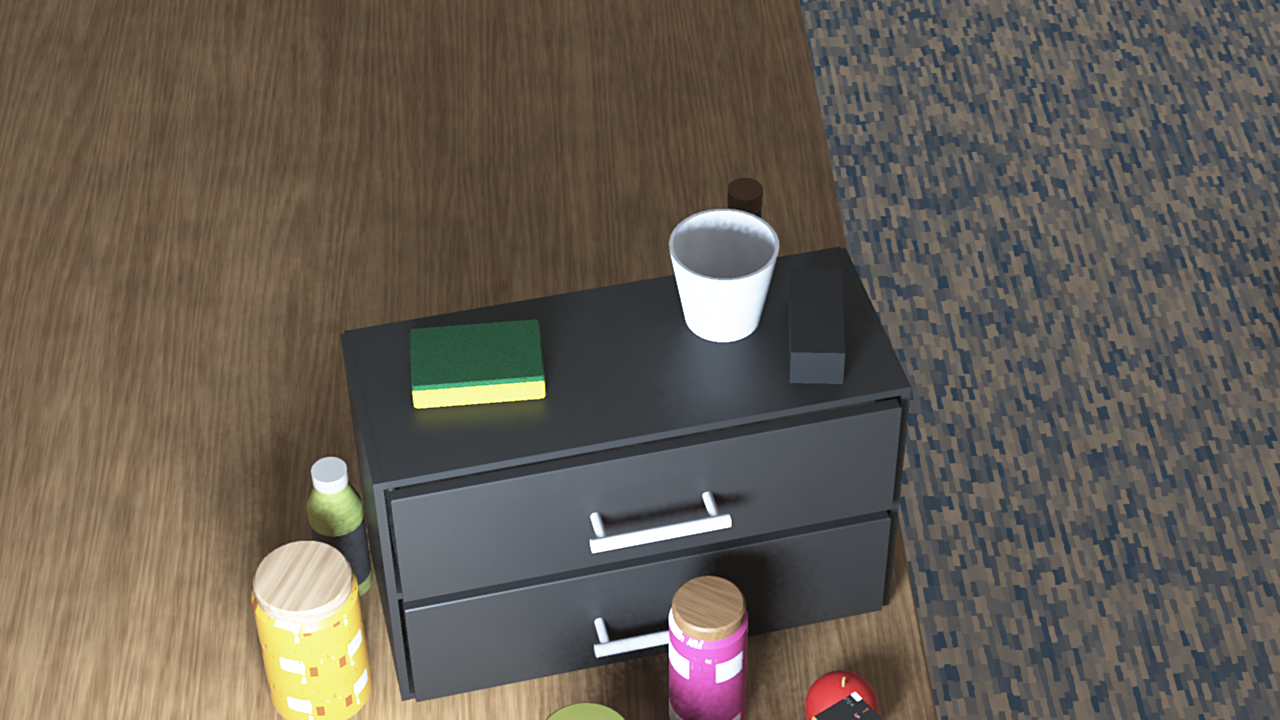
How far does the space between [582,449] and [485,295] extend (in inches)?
21.65

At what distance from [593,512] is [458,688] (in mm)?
222

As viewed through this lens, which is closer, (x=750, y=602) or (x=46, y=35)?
(x=750, y=602)

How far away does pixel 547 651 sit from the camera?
6.251 feet

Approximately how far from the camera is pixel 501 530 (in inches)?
70.45

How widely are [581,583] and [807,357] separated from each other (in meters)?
0.265

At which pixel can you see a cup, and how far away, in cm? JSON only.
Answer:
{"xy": [723, 257], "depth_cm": 187.0}

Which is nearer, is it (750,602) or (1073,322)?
(750,602)

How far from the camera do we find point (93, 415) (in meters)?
2.171

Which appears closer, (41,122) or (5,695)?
(5,695)

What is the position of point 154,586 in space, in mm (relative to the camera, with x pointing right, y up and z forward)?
(-429, -200, 2017)

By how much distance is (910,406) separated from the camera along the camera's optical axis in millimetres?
3419

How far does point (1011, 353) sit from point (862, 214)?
0.390 meters

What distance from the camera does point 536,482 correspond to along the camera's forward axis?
176.2cm

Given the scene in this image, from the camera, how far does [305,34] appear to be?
8.568ft

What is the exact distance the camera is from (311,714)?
1884 mm

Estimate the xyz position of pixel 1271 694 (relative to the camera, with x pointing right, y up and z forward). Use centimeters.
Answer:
(83.8, -44.4, 302.4)

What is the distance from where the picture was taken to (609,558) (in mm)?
1843
